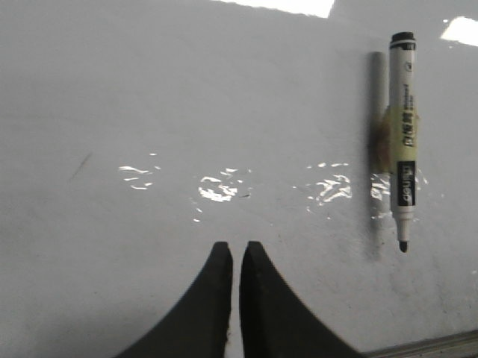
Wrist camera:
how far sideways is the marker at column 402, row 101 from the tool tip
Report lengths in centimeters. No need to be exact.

10 cm to the right

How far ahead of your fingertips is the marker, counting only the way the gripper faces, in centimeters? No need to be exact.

about 13 cm

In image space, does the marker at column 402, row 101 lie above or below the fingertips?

above

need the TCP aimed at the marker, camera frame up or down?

up

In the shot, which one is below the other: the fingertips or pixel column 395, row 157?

the fingertips

